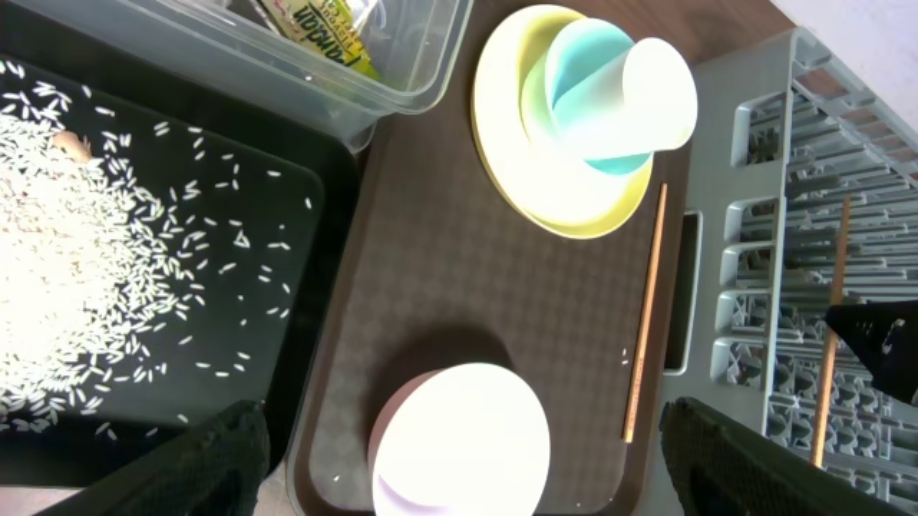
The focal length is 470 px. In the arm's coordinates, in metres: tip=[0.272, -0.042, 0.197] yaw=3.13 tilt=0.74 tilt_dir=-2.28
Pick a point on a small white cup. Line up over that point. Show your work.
Small white cup: pixel (653, 93)
Spot straight below the gripper: (282, 342)
Error right in the image ~ 0.211 m
Error up in the image ~ 0.164 m
Image right, in the arm's axes = (cos(yaw), sin(yaw)) = (cos(3.13), sin(3.13)) = (-1.000, 0.012)
Image up, in the arm's axes = (-sin(yaw), cos(yaw)) = (-0.012, -1.000)
Move = error right * image right + error up * image up = 0.211 * (-1.000, 0.012) + 0.164 * (-0.012, -1.000) = (-0.213, -0.161) m
New position = tip + move = (0.272, -0.042) + (-0.213, -0.161) = (0.059, -0.203) m
Length of the move = sqrt((-0.213)**2 + (-0.161)**2) = 0.267 m
Lined up already (within 0.02 m)? 0.267 >= 0.02, so no
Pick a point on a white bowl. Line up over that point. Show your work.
White bowl: pixel (459, 439)
Spot straight below the gripper: (282, 342)
Error right in the image ~ 0.119 m
Error up in the image ~ -0.070 m
Image right, in the arm's axes = (cos(yaw), sin(yaw)) = (cos(3.13), sin(3.13)) = (-1.000, 0.012)
Image up, in the arm's axes = (-sin(yaw), cos(yaw)) = (-0.012, -1.000)
Move = error right * image right + error up * image up = 0.119 * (-1.000, 0.012) + (-0.070) * (-0.012, -1.000) = (-0.118, 0.071) m
New position = tip + move = (0.272, -0.042) + (-0.118, 0.071) = (0.154, 0.029) m
Length of the move = sqrt((-0.118)**2 + 0.071**2) = 0.138 m
Lined up already (within 0.02 m)? 0.138 >= 0.02, so no
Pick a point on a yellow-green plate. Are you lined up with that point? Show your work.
Yellow-green plate: pixel (531, 158)
Spot straight below the gripper: (282, 342)
Error right in the image ~ 0.177 m
Error up in the image ~ 0.137 m
Image right, in the arm's axes = (cos(yaw), sin(yaw)) = (cos(3.13), sin(3.13)) = (-1.000, 0.012)
Image up, in the arm's axes = (-sin(yaw), cos(yaw)) = (-0.012, -1.000)
Move = error right * image right + error up * image up = 0.177 * (-1.000, 0.012) + 0.137 * (-0.012, -1.000) = (-0.179, -0.135) m
New position = tip + move = (0.272, -0.042) + (-0.179, -0.135) = (0.093, -0.177) m
Length of the move = sqrt((-0.179)**2 + (-0.135)**2) = 0.224 m
Lined up (within 0.02 m)? 0.224 >= 0.02, so no
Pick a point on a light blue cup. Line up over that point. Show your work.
Light blue cup: pixel (577, 55)
Spot straight below the gripper: (282, 342)
Error right in the image ~ 0.201 m
Error up in the image ~ 0.216 m
Image right, in the arm's axes = (cos(yaw), sin(yaw)) = (cos(3.13), sin(3.13)) = (-1.000, 0.012)
Image up, in the arm's axes = (-sin(yaw), cos(yaw)) = (-0.012, -1.000)
Move = error right * image right + error up * image up = 0.201 * (-1.000, 0.012) + 0.216 * (-0.012, -1.000) = (-0.204, -0.214) m
New position = tip + move = (0.272, -0.042) + (-0.204, -0.214) = (0.068, -0.256) m
Length of the move = sqrt((-0.204)**2 + (-0.214)**2) = 0.296 m
Lined up already (within 0.02 m)? 0.296 >= 0.02, so no
